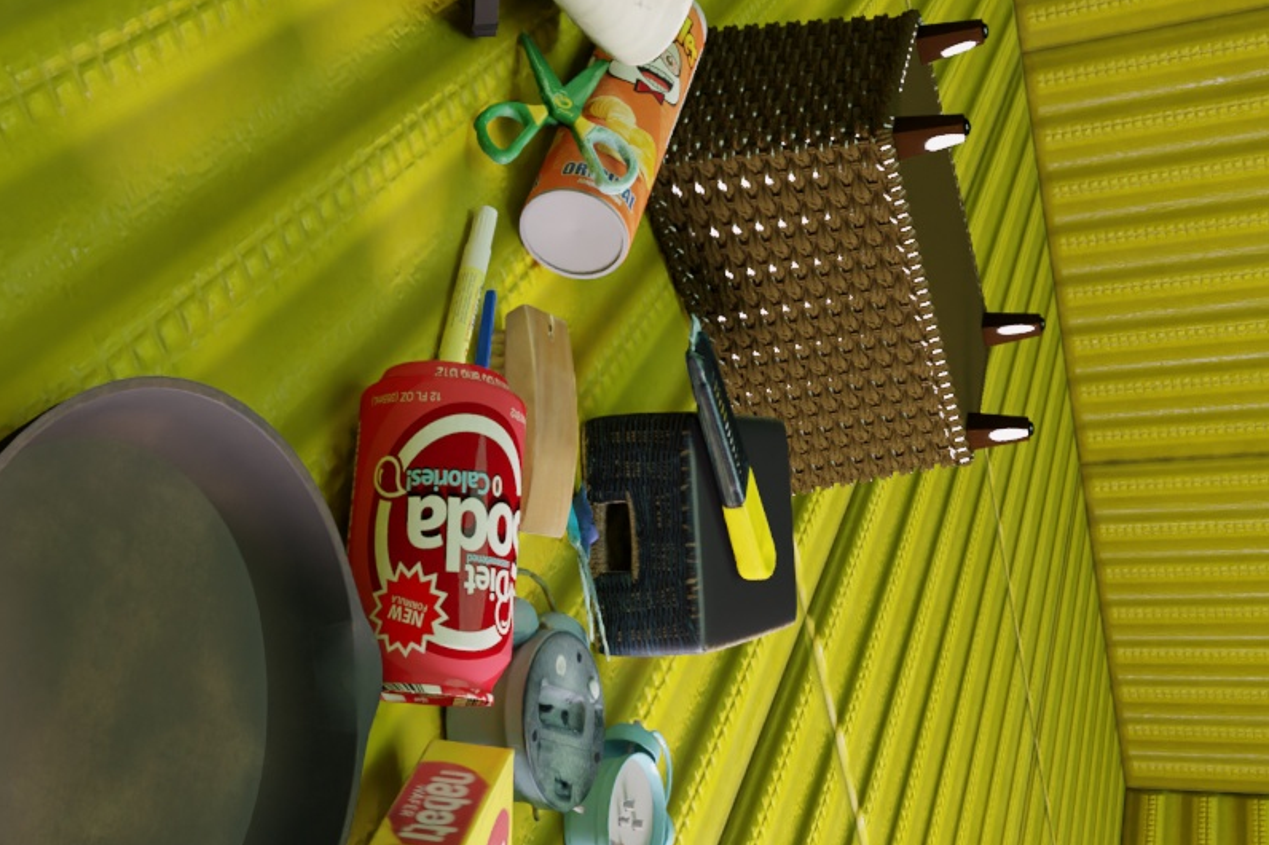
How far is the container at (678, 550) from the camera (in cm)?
92.3
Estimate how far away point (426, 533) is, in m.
0.602
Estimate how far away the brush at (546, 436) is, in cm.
76.0
